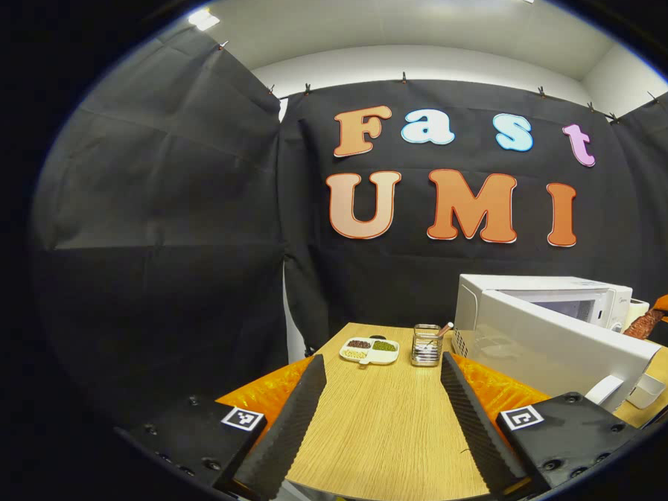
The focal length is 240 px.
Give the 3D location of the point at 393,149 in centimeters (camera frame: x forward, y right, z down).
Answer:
(91.6, 23.7, -49.7)

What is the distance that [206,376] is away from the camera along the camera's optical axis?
622 millimetres

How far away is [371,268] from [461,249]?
37.1cm

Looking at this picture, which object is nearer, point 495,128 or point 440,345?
point 440,345

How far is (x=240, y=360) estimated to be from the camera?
793 millimetres

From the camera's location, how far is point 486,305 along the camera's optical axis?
399mm

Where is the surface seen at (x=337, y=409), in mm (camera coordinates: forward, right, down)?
(362, -10, 341)

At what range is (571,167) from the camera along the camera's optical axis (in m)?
0.60

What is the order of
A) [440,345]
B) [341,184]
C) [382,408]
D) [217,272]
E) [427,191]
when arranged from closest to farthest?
1. [382,408]
2. [440,345]
3. [217,272]
4. [427,191]
5. [341,184]

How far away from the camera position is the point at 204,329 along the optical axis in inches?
25.83

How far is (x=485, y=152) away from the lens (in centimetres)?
77.2

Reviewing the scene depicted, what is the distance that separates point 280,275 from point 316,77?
1265 millimetres

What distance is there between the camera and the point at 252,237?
0.89 m

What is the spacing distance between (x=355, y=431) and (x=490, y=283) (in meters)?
0.48

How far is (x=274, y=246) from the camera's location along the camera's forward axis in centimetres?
101.3

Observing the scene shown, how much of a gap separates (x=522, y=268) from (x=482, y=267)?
17.5 cm

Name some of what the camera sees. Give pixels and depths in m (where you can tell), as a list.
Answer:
- glass jar (427, 345)
- white microwave (558, 292)
- wooden table (387, 429): 0.292 m
- food (644, 324)
